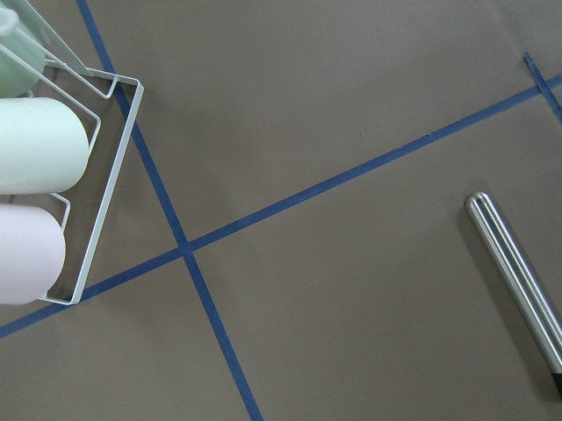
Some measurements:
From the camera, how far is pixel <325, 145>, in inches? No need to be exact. roughly 16 inches
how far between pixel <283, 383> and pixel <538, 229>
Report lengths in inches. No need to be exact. roughly 11 inches
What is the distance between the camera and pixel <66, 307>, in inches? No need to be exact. roughly 15 inches
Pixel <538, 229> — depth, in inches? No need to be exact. roughly 16 inches
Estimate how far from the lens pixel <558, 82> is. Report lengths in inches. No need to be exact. roughly 17 inches
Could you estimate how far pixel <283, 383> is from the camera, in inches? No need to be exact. roughly 15 inches
